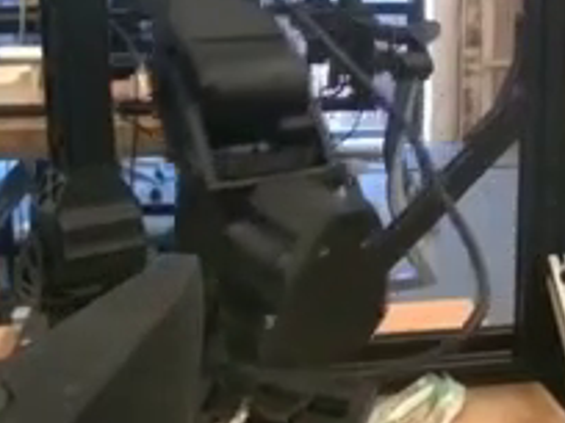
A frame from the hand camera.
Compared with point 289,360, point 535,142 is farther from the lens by 0.26 m.
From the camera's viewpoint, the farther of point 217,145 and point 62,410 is point 217,145.
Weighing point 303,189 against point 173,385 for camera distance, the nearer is point 173,385.
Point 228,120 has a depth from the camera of 0.44 m.
